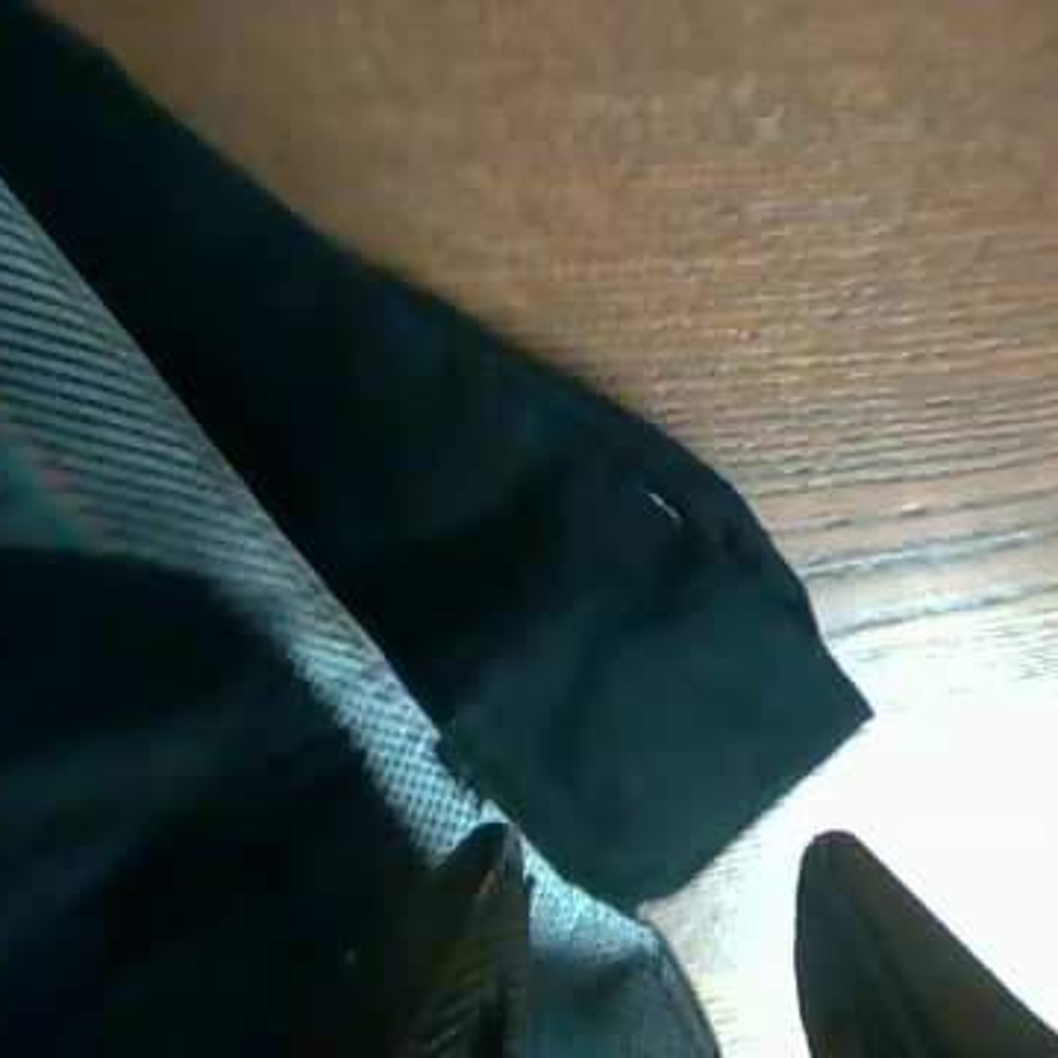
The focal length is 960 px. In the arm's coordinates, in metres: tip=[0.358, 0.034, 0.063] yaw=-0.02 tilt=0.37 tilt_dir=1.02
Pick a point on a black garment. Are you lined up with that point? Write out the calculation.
Black garment: at (559, 574)
Spot straight below the gripper: (576, 673)
Gap right in the image ≈ -0.002 m
Gap up in the image ≈ 0.017 m
Image right, in the arm's axes = (cos(yaw), sin(yaw)) = (cos(-0.02), sin(-0.02)) = (1.000, -0.020)
Image up, in the arm's axes = (-sin(yaw), cos(yaw)) = (0.020, 1.000)
Move = gap right · image right + gap up · image up = -0.002 · (1.000, -0.020) + 0.017 · (0.020, 1.000) = (-0.002, 0.017) m
Target = tip + move = (0.358, 0.034) + (-0.002, 0.017) = (0.356, 0.051) m
Distance to move = √((-0.002)² + 0.017²) = 0.017 m
Lined up (within 0.02 m)? 0.017 < 0.02, so yes
